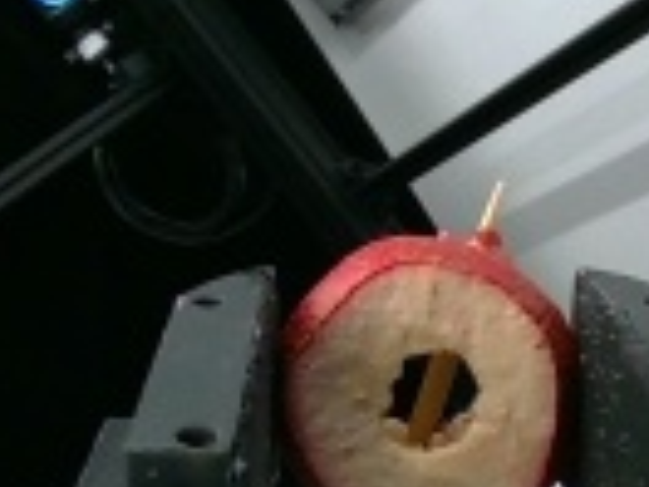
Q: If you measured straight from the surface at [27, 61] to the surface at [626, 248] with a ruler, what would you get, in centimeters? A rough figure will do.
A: roughly 102 centimeters
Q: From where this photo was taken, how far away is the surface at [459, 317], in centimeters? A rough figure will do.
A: roughly 10 centimeters
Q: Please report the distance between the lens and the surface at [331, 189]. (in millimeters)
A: roughly 1670 millimeters
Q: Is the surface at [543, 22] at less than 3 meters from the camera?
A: yes
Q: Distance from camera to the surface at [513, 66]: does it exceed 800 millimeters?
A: yes
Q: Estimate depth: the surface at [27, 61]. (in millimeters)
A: roughly 1606 millimeters
